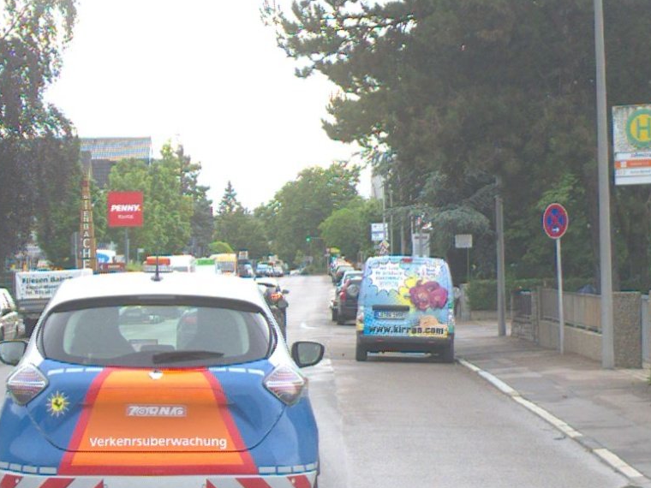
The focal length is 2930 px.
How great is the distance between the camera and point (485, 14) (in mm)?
53274

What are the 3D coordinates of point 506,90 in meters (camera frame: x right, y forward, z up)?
(3.33, 54.23, 2.81)

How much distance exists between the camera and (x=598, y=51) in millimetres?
54409

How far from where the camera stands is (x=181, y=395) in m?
14.3

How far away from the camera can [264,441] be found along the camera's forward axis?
1435 centimetres

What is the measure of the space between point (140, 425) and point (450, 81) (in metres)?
40.4

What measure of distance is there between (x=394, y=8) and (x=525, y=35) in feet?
10.2

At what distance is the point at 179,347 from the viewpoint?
47.2ft

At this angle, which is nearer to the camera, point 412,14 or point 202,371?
point 202,371

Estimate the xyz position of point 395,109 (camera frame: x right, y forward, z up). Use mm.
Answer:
(1280, 54036, 2455)

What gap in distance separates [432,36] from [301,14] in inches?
120

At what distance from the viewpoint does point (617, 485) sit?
70.5 ft

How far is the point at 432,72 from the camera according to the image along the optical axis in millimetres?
54956

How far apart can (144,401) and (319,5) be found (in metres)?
43.4

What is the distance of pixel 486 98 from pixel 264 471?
39.9 meters

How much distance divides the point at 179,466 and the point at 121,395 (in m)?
0.45

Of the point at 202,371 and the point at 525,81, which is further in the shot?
the point at 525,81

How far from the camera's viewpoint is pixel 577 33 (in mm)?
55983

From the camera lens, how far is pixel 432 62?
54908 millimetres

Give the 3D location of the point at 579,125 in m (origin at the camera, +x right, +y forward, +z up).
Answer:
(4.62, 53.65, 2.14)
